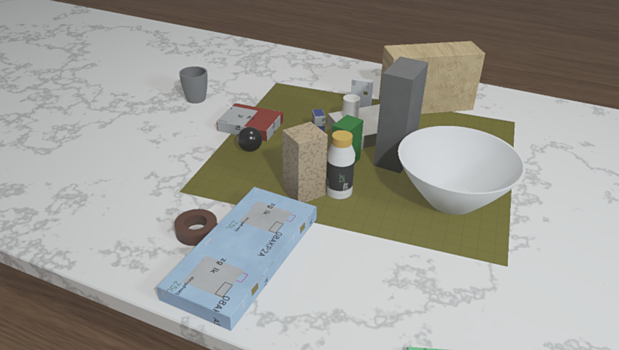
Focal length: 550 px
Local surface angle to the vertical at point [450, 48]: 90°
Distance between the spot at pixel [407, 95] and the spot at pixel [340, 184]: 0.170 m
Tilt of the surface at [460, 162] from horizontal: 53°
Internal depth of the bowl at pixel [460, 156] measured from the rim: 0.076 m
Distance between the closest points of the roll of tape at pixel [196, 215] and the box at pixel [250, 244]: 0.005 m
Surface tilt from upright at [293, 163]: 0°
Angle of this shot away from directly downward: 55°
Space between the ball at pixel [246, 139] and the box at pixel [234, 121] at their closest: 0.014 m
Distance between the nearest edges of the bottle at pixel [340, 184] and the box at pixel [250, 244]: 0.060 m
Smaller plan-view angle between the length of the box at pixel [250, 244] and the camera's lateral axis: 64°
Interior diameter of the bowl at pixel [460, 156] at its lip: 0.178 m
